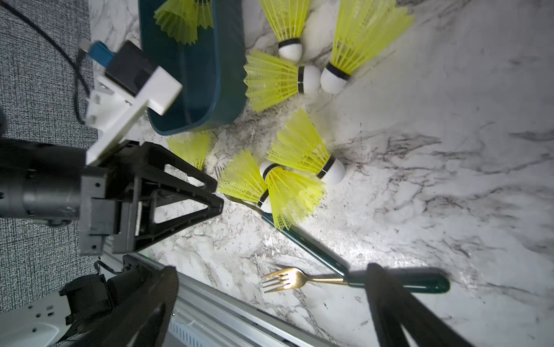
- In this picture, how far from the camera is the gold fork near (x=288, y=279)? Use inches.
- Its depth is about 10.0 inches.
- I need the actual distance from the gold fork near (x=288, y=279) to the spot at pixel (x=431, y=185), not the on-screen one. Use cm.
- 18.9 centimeters
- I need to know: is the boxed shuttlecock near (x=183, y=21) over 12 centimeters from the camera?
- Yes
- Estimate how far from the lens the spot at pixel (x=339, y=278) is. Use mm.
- It's 218 millimeters away.
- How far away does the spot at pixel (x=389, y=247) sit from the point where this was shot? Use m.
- Estimated at 0.192 meters.
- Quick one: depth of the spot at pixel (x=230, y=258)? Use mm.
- The spot at pixel (x=230, y=258) sits about 314 millimeters away.
